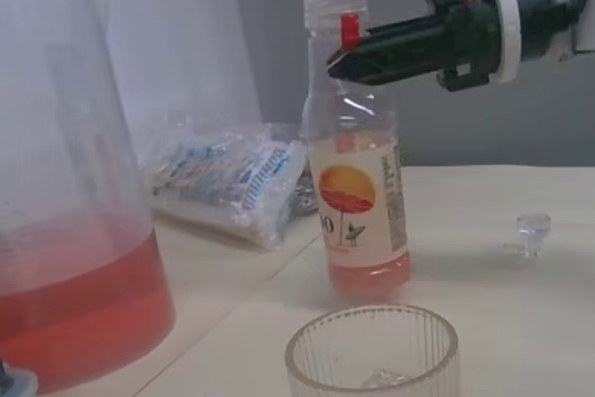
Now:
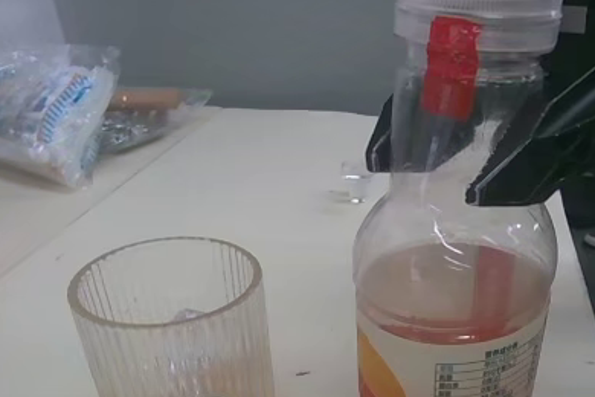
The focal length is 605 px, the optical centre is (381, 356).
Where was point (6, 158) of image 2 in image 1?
[216, 223]
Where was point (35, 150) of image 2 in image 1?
[240, 216]
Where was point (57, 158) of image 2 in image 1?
[257, 222]
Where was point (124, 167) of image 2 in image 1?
[312, 227]
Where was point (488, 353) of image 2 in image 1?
out of view
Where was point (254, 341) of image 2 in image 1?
out of view
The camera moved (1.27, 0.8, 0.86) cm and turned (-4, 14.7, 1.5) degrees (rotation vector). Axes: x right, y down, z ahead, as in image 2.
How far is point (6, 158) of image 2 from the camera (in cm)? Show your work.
Match in image 1: (216, 223)
Lens distortion: too large to triangulate
Depth by eye ~ 51.6 cm
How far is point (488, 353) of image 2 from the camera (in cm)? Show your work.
Match in image 1: out of view, so can't triangulate
Depth by eye ~ 17.6 cm
